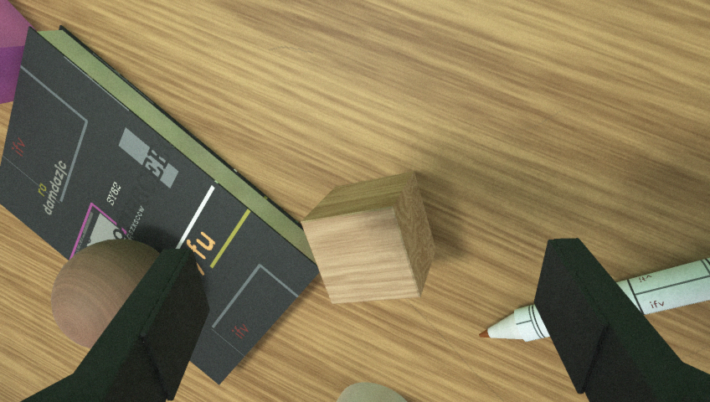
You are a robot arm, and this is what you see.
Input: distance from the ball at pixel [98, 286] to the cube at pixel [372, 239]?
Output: Around 13.1 cm, point to point.
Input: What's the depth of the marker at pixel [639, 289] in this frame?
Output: About 17.4 cm from the camera.
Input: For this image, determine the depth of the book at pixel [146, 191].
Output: Close to 23.1 cm.
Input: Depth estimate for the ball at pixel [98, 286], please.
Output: The depth is 20.1 cm.
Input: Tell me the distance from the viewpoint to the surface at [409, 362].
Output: About 24.3 cm.
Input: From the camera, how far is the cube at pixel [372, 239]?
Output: 17.1 cm or so.
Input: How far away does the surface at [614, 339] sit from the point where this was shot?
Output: 7.8 cm, roughly.
